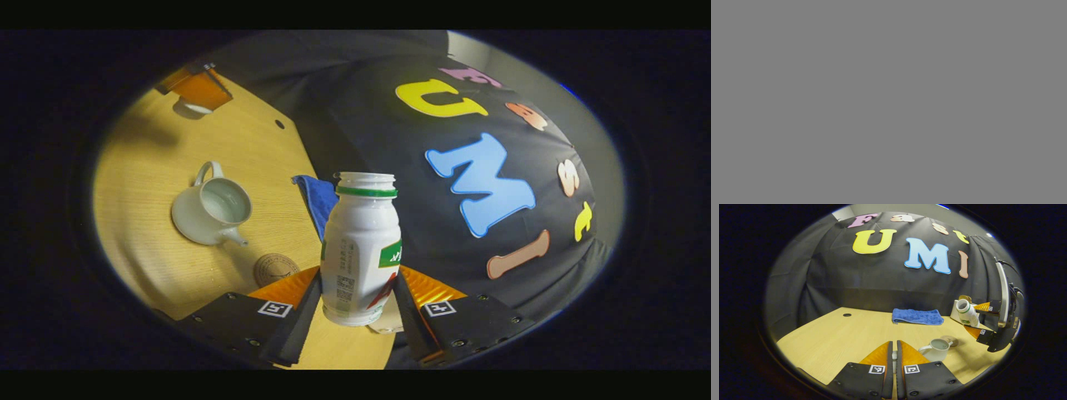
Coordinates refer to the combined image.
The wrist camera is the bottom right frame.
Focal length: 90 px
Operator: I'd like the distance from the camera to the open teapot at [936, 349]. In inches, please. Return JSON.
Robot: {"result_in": 6.8}
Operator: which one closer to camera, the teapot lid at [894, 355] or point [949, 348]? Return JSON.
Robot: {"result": "teapot lid at [894, 355]"}
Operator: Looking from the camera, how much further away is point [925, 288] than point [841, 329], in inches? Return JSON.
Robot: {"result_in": 10.5}
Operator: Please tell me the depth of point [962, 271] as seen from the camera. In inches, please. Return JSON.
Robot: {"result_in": 21.0}
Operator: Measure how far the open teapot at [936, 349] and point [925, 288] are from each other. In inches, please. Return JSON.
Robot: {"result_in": 20.2}
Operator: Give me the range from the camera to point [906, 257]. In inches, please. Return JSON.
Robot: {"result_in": 21.6}
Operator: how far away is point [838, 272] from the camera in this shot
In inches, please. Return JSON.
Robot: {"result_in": 20.5}
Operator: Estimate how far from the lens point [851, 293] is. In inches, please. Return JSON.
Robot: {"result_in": 23.5}
